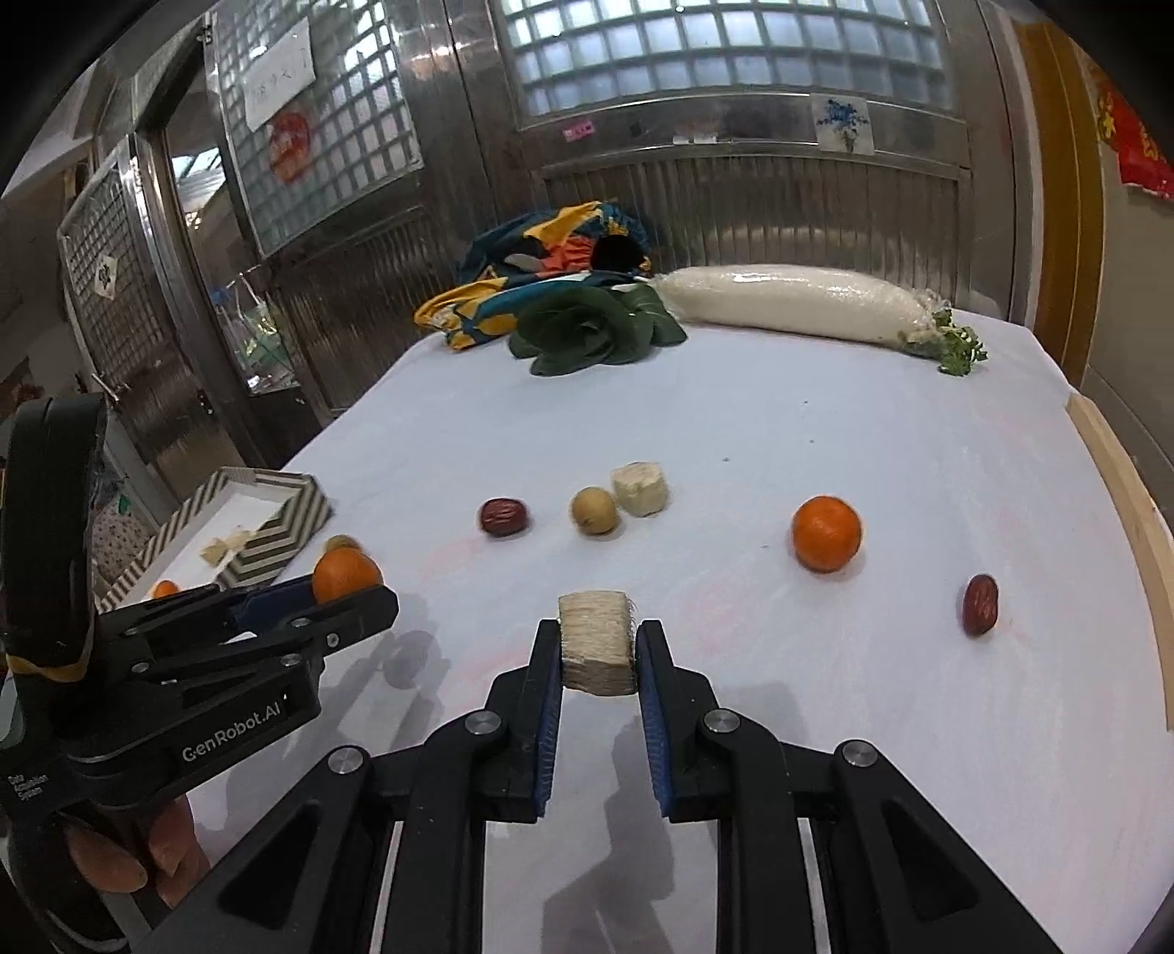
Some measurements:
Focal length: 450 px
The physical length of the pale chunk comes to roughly 0.028 metres.
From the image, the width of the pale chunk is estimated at 0.018 metres.
